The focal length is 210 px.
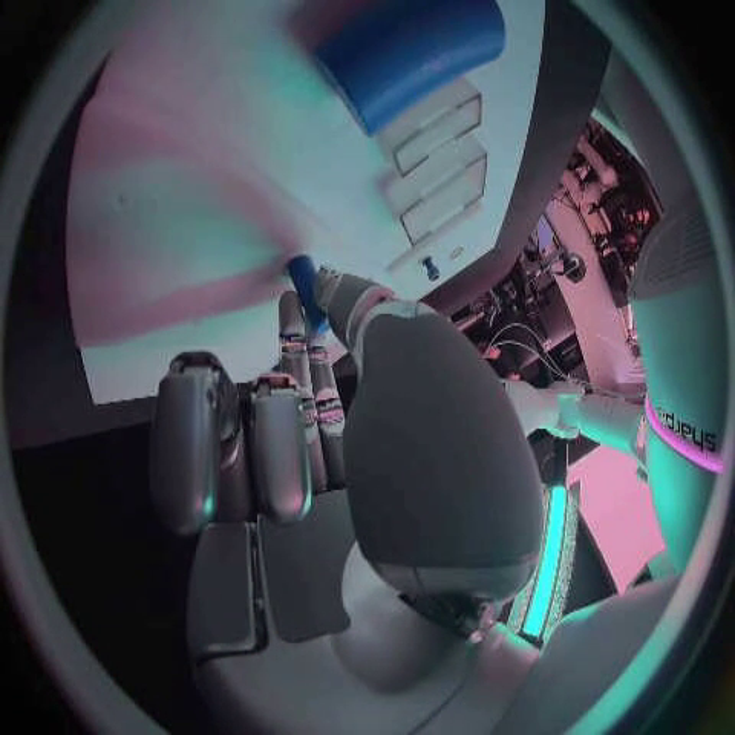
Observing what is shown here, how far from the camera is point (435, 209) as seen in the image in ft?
0.404

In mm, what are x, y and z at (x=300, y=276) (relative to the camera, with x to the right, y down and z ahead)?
(-38, -45, 119)

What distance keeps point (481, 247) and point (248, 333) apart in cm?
31.6

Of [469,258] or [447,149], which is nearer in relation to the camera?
[447,149]

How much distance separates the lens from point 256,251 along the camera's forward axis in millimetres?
105

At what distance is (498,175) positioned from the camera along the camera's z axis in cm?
12.8

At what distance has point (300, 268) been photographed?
0.390 ft

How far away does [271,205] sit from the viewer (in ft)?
0.285

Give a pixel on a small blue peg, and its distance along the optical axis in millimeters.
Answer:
[305, 285], 120 millimeters

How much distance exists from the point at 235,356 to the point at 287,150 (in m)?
0.172

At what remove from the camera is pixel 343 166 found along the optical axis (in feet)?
0.285

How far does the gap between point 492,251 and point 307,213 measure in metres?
0.333

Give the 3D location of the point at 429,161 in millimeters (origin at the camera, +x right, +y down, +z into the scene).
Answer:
(38, -93, 90)

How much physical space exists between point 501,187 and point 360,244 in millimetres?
152

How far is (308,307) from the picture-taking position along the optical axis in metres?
0.124

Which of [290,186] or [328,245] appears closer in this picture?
[290,186]

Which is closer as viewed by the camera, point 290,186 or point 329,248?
point 290,186

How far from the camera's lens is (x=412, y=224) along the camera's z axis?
0.410ft
